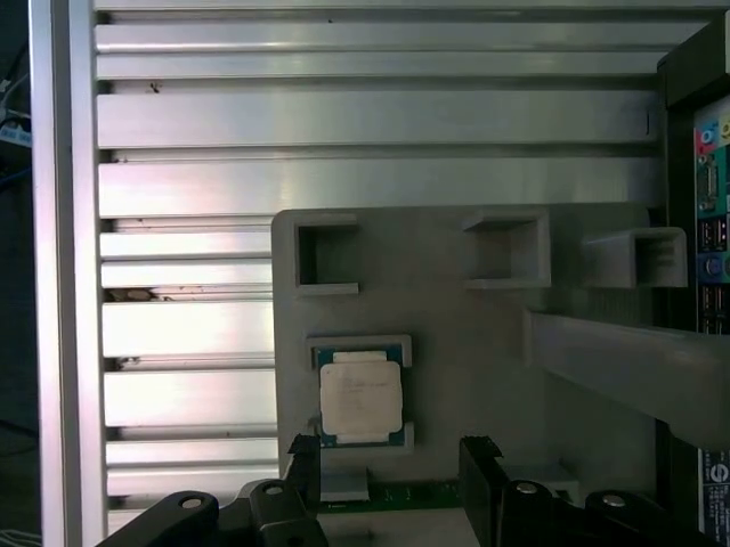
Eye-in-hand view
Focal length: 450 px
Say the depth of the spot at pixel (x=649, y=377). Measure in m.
0.141 metres.
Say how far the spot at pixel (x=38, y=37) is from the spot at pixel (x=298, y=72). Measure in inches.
5.8 inches.
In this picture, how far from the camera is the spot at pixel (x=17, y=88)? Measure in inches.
40.5 inches.
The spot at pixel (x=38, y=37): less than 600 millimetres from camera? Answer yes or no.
Yes.
